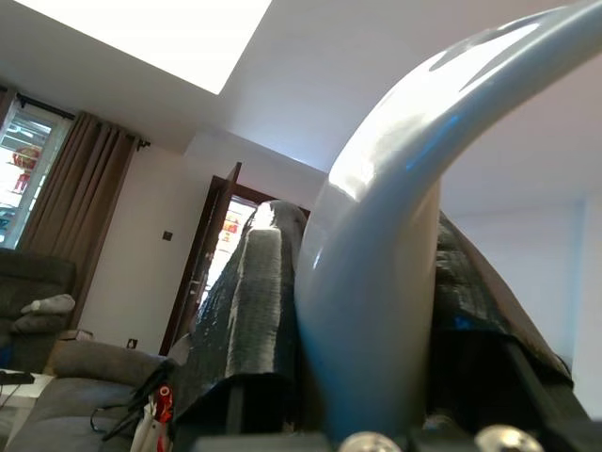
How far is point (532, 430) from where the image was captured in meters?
0.063

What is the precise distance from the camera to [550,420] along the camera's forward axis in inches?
2.45

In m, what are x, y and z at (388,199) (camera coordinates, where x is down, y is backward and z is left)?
(-0.004, -0.064, -0.015)

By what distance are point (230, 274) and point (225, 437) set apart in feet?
0.092

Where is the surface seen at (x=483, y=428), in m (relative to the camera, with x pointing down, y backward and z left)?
(0.038, -0.069, -0.034)

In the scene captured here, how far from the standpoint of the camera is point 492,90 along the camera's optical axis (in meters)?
0.073

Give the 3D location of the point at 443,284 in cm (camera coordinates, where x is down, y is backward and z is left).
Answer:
(1.0, -6.2, -2.4)

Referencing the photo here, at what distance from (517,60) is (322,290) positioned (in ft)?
0.179

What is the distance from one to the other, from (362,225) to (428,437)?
38 mm

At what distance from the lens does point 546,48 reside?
68mm

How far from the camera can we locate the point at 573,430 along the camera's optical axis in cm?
6.4

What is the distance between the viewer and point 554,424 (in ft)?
0.203

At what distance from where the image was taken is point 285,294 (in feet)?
0.206

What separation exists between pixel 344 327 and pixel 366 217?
0.059 ft

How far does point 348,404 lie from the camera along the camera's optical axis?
6.2 cm

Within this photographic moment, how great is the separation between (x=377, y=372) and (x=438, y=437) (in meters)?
0.017

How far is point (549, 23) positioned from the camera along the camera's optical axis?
2.72 inches
